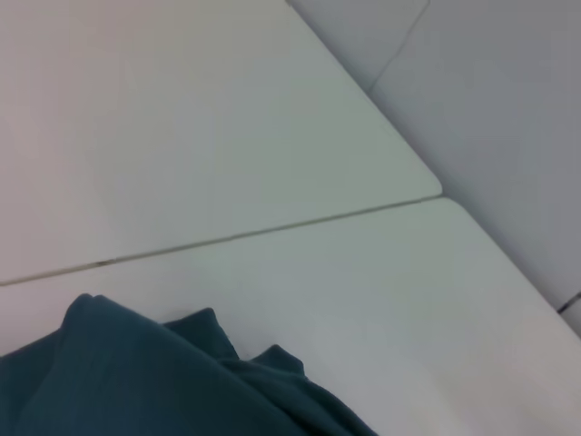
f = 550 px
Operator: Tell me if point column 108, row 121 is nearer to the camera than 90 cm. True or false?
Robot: true
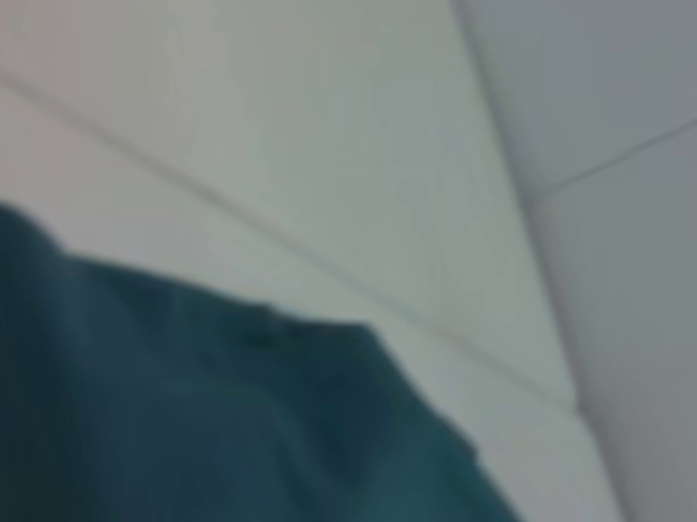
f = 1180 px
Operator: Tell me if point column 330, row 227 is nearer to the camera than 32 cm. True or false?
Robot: false
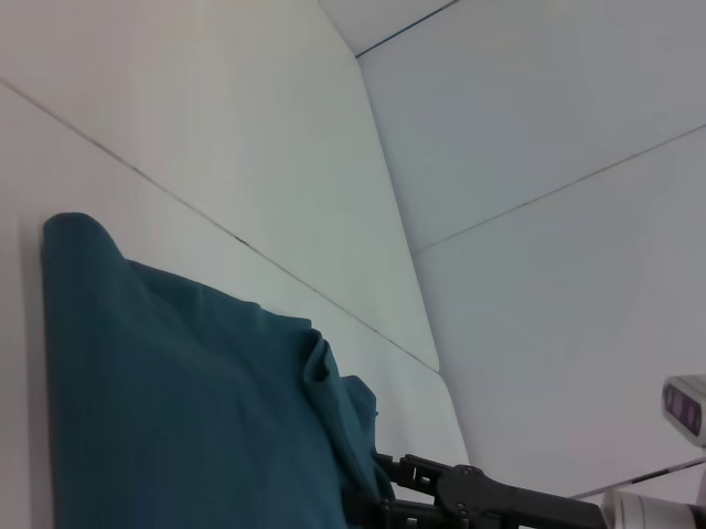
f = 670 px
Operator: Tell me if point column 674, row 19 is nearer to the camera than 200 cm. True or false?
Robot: true
